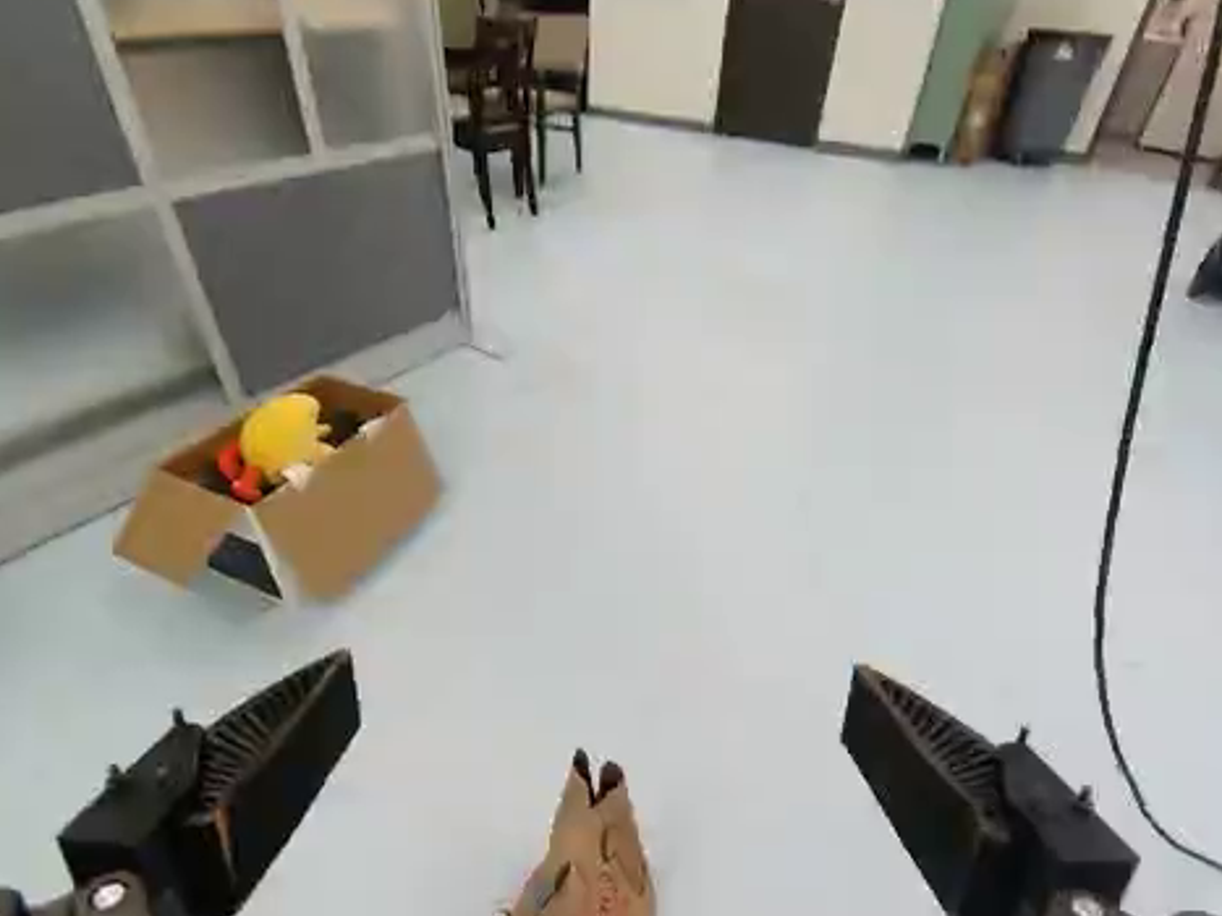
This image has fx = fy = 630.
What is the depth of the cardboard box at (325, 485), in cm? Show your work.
Actual size ≈ 58.2 cm
Edge pixels: (163, 574), (418, 435)
Size in pixels = √((418 - 163)² + (574 - 435)²) = 290 px
Distance = focal length × actual size / size in pixels = 630 × 58.2 / 290 = 126.4 cm
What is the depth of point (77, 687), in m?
1.21
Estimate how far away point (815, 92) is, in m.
5.59
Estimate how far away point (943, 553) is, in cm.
152.2
